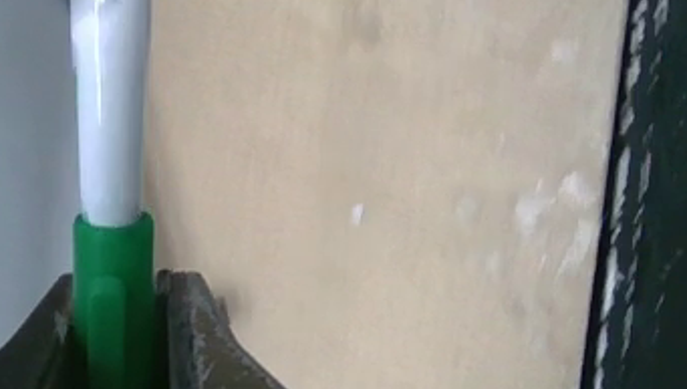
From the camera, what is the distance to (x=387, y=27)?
1.284 feet

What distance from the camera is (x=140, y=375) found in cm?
11.3

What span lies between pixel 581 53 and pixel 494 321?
119 millimetres

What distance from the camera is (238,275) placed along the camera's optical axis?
382 mm

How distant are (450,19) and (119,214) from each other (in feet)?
1.001

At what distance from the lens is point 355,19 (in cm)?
39.2

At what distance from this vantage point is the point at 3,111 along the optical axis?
32.0 centimetres

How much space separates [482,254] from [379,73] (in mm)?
89

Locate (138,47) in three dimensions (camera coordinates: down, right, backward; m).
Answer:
(-0.018, -0.025, -0.101)

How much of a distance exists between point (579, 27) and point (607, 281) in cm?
10.7

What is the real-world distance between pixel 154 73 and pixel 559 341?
20.8cm

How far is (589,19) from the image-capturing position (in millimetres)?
390

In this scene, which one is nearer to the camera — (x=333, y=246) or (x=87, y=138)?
(x=87, y=138)

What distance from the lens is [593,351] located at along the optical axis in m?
0.375

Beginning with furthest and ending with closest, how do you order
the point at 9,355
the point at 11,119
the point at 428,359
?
1. the point at 428,359
2. the point at 11,119
3. the point at 9,355

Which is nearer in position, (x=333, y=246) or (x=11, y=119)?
(x=11, y=119)

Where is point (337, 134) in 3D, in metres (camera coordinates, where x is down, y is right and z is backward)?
(-0.027, -0.004, -0.387)

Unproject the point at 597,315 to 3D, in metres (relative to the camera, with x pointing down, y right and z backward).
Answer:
(0.048, 0.100, -0.377)

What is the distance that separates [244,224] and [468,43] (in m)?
0.126

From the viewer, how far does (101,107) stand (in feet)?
0.331

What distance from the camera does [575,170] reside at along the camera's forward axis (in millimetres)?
384

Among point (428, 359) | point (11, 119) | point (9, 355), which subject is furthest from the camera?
point (428, 359)

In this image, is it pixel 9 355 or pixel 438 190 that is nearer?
pixel 9 355
